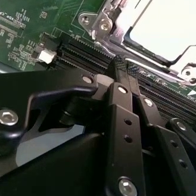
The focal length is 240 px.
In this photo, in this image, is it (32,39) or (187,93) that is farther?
(187,93)

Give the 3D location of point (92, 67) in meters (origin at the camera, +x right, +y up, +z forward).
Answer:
(-0.004, 0.023, 0.175)

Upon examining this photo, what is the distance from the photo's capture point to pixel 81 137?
0.279 feet

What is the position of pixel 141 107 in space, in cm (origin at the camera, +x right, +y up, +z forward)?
(2.1, -0.5, 11.7)

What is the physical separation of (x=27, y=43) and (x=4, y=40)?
0.016m

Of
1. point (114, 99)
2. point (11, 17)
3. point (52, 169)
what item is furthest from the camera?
point (11, 17)

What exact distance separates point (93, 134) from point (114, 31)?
8.6cm

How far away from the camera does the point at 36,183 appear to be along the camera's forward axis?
62 millimetres

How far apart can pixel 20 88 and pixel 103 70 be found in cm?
9.6

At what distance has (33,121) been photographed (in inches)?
3.76

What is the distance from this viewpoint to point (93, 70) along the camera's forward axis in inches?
6.94

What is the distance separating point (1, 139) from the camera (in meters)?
0.068

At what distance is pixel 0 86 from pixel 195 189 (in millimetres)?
73

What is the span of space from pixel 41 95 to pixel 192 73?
0.120 metres

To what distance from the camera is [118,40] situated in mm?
156

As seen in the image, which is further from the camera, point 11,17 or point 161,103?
point 161,103

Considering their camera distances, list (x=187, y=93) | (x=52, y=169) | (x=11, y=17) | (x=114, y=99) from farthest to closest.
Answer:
1. (x=187, y=93)
2. (x=11, y=17)
3. (x=114, y=99)
4. (x=52, y=169)

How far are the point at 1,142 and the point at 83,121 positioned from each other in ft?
0.158

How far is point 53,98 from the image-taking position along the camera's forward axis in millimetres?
97

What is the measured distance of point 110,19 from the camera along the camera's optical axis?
0.489 ft

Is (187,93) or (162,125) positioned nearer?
(162,125)

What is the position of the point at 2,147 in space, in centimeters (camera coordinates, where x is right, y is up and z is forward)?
(-2.8, -1.5, 7.0)

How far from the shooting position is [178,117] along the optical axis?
20.3 cm
